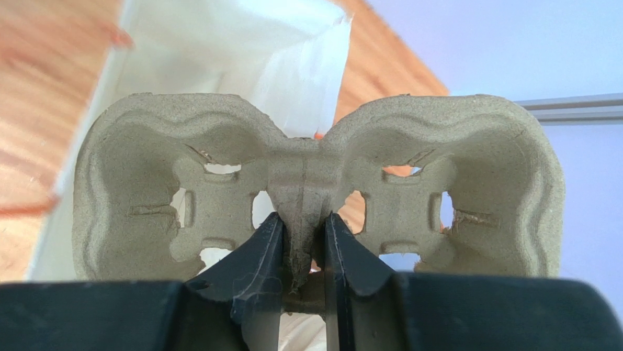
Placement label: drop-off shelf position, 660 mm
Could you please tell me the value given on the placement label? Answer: The value given is 660 mm.
Relative to the camera, is the surface at [569, 78] farther off than the carrier located at [317, 175]? Yes or no? Answer: yes
please estimate depth for the surface at [331, 168]
In millimeters, please. Answer: 130
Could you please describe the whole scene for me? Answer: A dark gripper at the bottom of the view is holding a grey-brown, molded two-cup carrier that looks like paper pulp, with openings in its cups. Behind it are a white, open box-like container and a wood-toned surface, both somewhat blurry. A pale, bluish-white area fills the right side, with a grey strip near the upper right edge.
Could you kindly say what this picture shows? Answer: The picture shows a dark gripper holding a grey-brown molded carrier with two cup-shaped sections in front of a white container and a wood-toned surface.
Which is the more distant of the surface at [584, 317] and the surface at [127, 261]? Answer: surface at [127, 261]
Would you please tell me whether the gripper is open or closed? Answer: The gripper is closed on the middle of a grey-brown molded object.
What's the depth to the surface at [528, 232], in millimeters? Answer: 143
